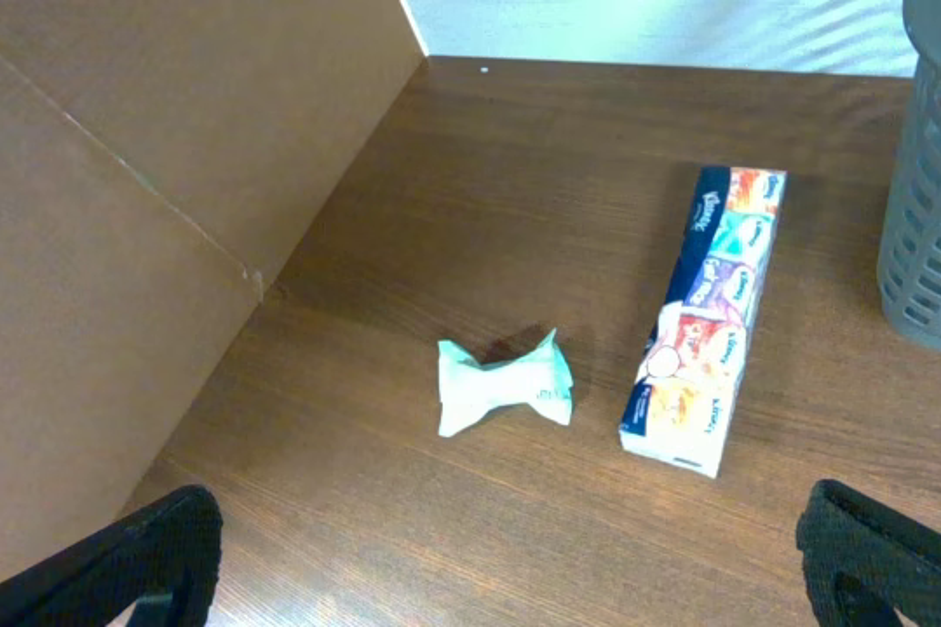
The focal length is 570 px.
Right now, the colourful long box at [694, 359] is 351 mm from the gripper tips.
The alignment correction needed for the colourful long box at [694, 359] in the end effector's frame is 125 mm to the right and 144 mm down.
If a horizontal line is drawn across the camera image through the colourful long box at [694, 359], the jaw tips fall below it.
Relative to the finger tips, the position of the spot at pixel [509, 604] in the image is lower.
